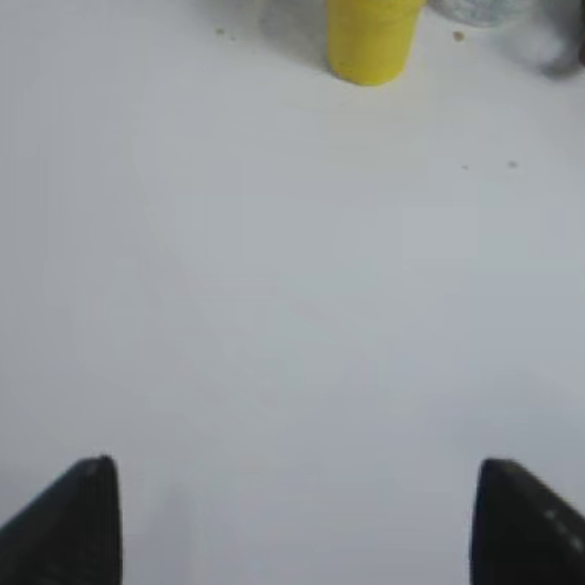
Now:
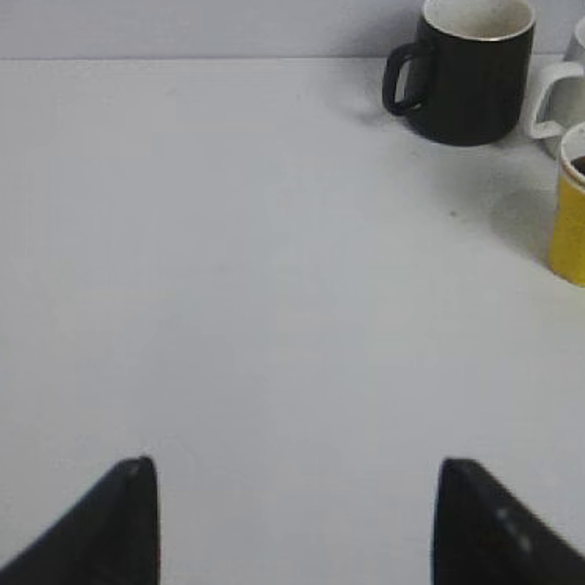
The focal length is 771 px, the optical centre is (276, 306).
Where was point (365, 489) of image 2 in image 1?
[195, 369]
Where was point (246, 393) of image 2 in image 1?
[41, 302]
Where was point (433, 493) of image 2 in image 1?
[264, 351]
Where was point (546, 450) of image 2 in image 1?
[365, 274]
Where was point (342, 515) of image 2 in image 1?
[177, 403]
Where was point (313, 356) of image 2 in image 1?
[106, 238]
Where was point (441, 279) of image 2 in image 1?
[224, 113]
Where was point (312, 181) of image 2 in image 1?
[53, 26]
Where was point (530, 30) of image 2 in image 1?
out of view
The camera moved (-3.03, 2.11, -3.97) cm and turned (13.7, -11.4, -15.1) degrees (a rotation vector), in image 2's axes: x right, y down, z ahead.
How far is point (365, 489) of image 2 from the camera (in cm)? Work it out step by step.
Match in image 1: (195, 369)
Lens distortion: small
Corrected for the turn = (195, 369) rotated by (-13.7, 11.4, 15.1) degrees = (308, 556)
Disparity in y = 556 - 489 = 67 px
Pixels from centre = 556 - 306 = 250 px
Depth = (focal length * move down - pixels from centre * move ahead) / disparity = (771 * 2.11 - 250 * (-3.97)) / 67 = (1626.81 - (-992.5)) / 67 = 2619.31 / 67 = 39.1 cm
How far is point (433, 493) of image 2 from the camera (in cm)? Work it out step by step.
Match in image 1: (264, 351)
Lens distortion: small
Corrected for the turn = (264, 351) rotated by (-13.7, 11.4, 15.1) degrees = (383, 559)
Disparity in y = 559 - 493 = 66 px
Pixels from centre = 559 - 306 = 253 px
Depth = (focal length * move down - pixels from centre * move ahead) / disparity = (771 * 2.11 - 253 * (-3.97)) / 66 = (1626.81 - (-1004.41)) / 66 = 2631.22 / 66 = 39.9 cm
